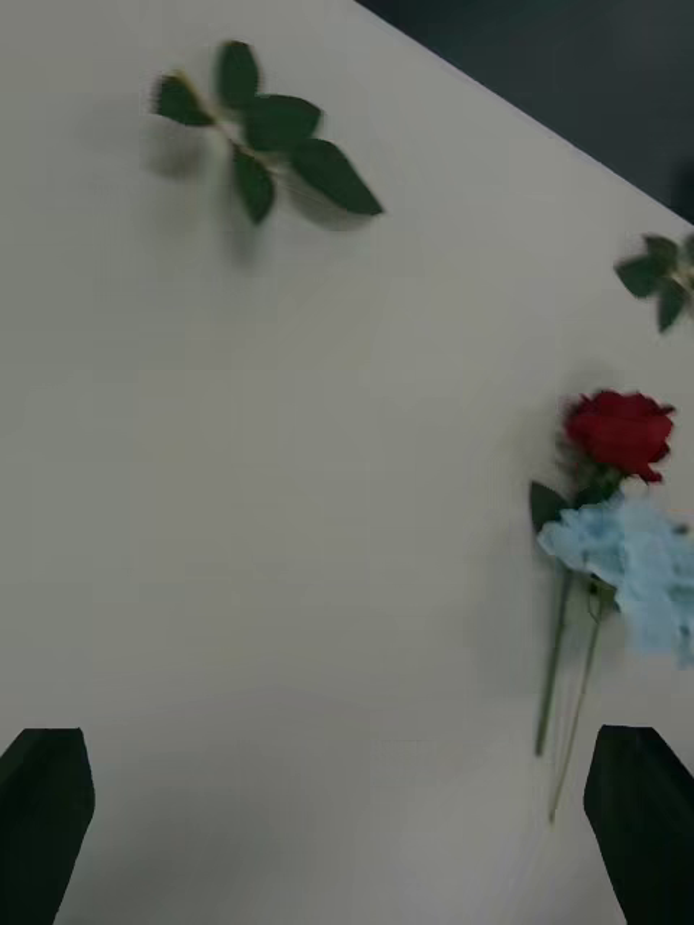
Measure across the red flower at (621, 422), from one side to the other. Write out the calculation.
True size ≈ 6.0 cm
Edge pixels: (608, 464), (632, 393)
Size in the image = √((632 − 608)² + (464 − 393)²) = 75 px
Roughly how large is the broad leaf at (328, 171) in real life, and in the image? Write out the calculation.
True size ≈ 6.0 cm
Edge pixels: (301, 144), (371, 214)
Size in the image = √((371 − 301)² + (214 − 144)²) = 99 px
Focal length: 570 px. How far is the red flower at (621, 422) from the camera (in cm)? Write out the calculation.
Depth = focal length × true size ÷ size in the image = 570 × 6.0 ÷ 75 = 45.6 cm
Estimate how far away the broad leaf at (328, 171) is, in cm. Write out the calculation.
Depth = focal length × true size ÷ size in the image = 570 × 6.0 ÷ 99 = 34.5 cm
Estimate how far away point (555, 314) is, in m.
0.476
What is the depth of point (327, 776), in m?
0.361
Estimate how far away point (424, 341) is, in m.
0.397
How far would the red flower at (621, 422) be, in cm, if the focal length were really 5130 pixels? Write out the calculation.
Depth = focal length × true size ÷ size in the image = 5130 × 6.0 ÷ 75 = 410.4 cm
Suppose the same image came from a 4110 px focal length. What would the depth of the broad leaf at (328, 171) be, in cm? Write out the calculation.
Depth = focal length × true size ÷ size in the image = 4110 × 6.0 ÷ 99 = 249.1 cm
